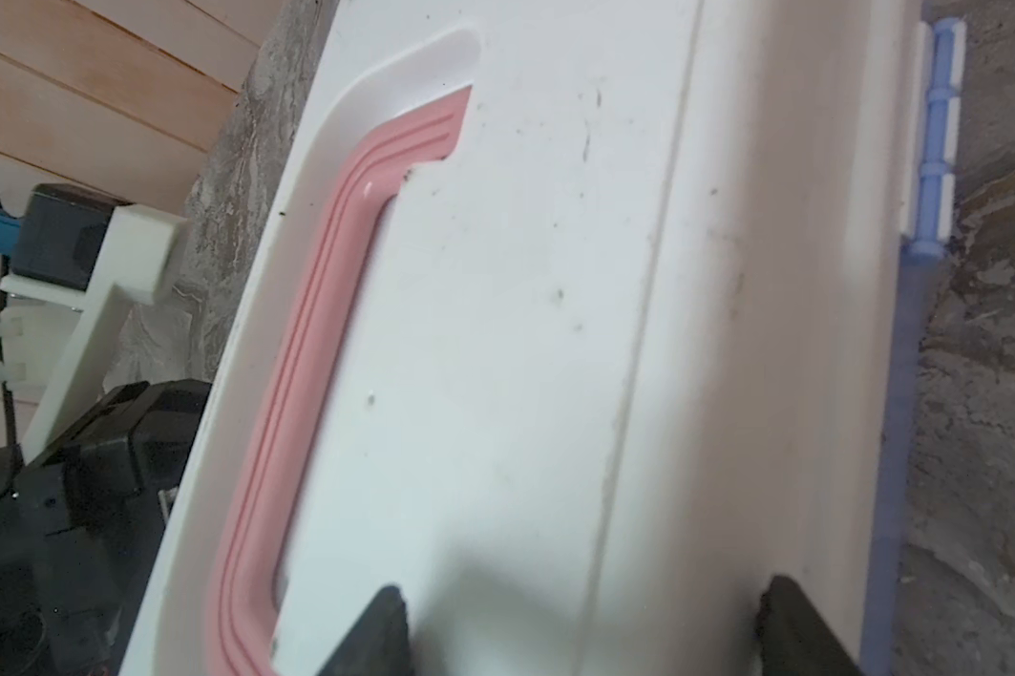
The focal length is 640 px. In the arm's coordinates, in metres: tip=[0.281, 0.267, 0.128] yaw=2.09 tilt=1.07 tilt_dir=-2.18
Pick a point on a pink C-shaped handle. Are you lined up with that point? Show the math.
Pink C-shaped handle: at (408, 140)
Where the gripper would land, going straight down: (563, 621)
Gap right in the image ≈ -0.037 m
Gap up in the image ≈ 0.092 m
Image right, in the arm's axes = (cos(yaw), sin(yaw)) = (cos(2.09), sin(2.09)) = (-0.496, 0.868)
Image up, in the arm's axes = (-sin(yaw), cos(yaw)) = (-0.868, -0.496)
Move = gap right × image right + gap up × image up = -0.037 × (-0.496, 0.868) + 0.092 × (-0.868, -0.496) = (-0.062, -0.078) m
Goal = tip + move = (0.281, 0.267) + (-0.062, -0.078) = (0.219, 0.189) m
Distance to move = √((-0.062)² + (-0.078)²) = 0.100 m
Lined up (within 0.02 m)? 0.100 ≥ 0.02, so no
